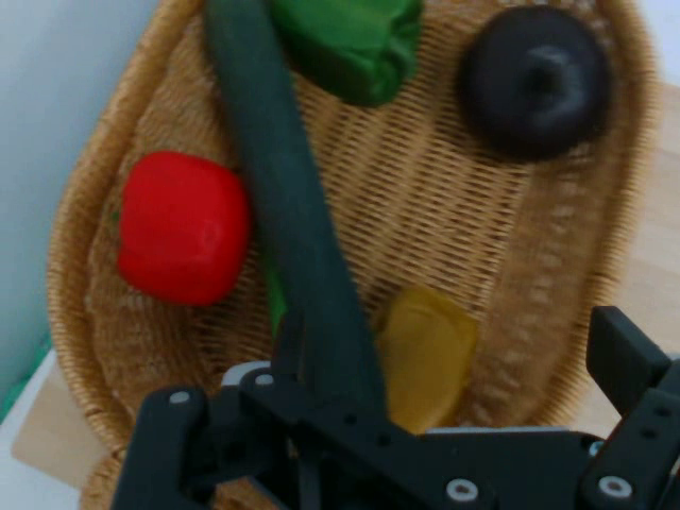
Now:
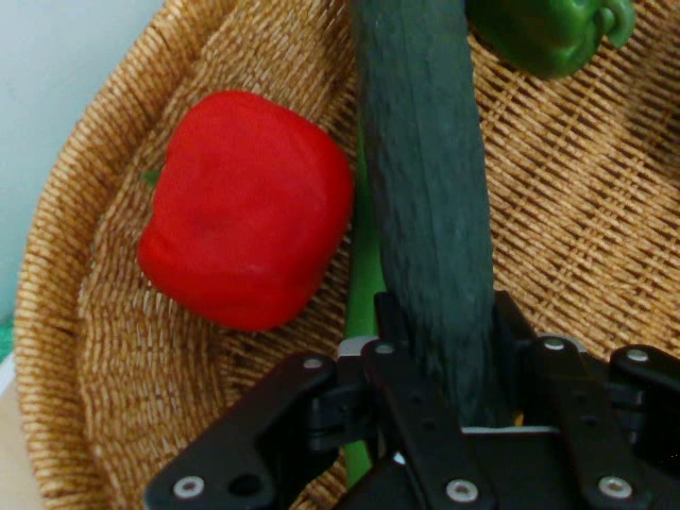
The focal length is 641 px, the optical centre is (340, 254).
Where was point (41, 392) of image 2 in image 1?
[73, 354]
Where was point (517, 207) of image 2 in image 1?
[372, 193]
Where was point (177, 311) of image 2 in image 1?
[153, 306]
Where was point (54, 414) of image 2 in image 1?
[83, 367]
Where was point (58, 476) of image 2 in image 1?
[93, 402]
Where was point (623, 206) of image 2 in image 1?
[441, 179]
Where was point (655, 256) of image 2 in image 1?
[467, 207]
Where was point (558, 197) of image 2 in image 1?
[397, 181]
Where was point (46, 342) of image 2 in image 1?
[70, 325]
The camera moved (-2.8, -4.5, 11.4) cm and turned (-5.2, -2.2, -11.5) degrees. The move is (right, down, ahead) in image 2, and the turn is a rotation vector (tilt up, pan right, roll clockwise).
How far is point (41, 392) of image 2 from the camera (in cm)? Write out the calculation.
In image 1: (73, 354)
Lens distortion: small
Without the rotation = (73, 354) rotated by (5.2, 2.2, 11.5) degrees = (94, 243)
Parallax in y = 243 - 392 = -149 px
Pixels from centre = 243 - 254 = -11 px
Depth = (focal length * move down - pixels from centre * move ahead) / parallax = (641 * (-4.5) - (-11) * 11.4) / (-149) = (-2884.5 - (-125.4)) / (-149) = -2759.1 / (-149) = 18.5 cm
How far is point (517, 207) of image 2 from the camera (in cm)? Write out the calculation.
In image 1: (372, 193)
Lens distortion: small
Without the rotation = (372, 193) rotated by (5.2, 2.2, 11.5) degrees = (415, 144)
Parallax in x = 415 - 517 = -102 px
Pixels from centre = 415 - 340 = 75 px
Depth = (focal length * move right - pixels from centre * move ahead) / parallax = (641 * (-2.8) - 75 * 11.4) / (-102) = (-1794.8 - 855) / (-102) = -2649.8 / (-102) = 26.0 cm
